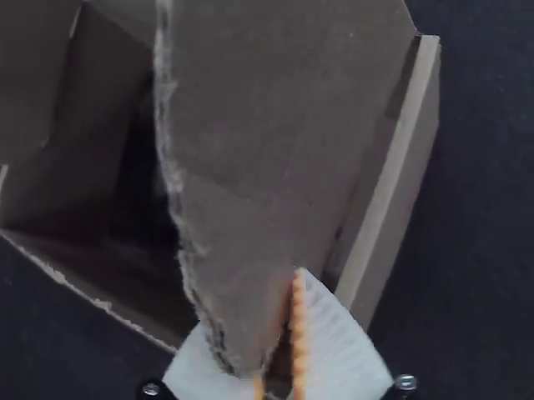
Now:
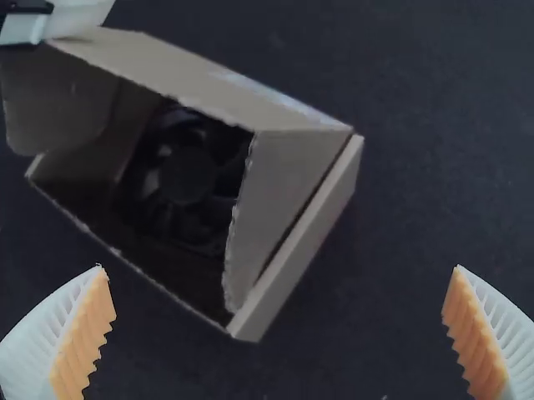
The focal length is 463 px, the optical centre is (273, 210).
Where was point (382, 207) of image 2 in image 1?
[482, 138]
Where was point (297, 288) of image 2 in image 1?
[392, 280]
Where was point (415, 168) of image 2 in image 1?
[510, 78]
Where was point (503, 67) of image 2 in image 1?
out of view
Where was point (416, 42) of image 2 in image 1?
out of view
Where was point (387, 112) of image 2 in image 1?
[452, 11]
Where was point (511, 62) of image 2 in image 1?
out of view
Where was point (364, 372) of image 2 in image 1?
[497, 378]
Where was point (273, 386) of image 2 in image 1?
out of view
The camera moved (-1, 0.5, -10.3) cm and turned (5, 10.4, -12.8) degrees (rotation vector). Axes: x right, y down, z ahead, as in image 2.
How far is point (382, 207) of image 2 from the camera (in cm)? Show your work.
In image 1: (482, 138)
Lens distortion: too large to triangulate
Depth by eye ≈ 32.9 cm
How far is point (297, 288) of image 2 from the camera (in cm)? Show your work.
In image 1: (392, 280)
Lens distortion: small
With the camera's turn undone = (392, 280) rotated by (-5, -10.4, 12.8) degrees = (285, 335)
Disparity in y = 335 - 288 = 47 px
Pixels from centre = 335 - 210 = 125 px
Depth = (focal length · move down - pixels from centre · move ahead) / disparity = (463 · 0.5 - 125 · (-10.3)) / 47 = (231.5 - (-1287.5)) / 47 = 1519 / 47 = 32.3 cm
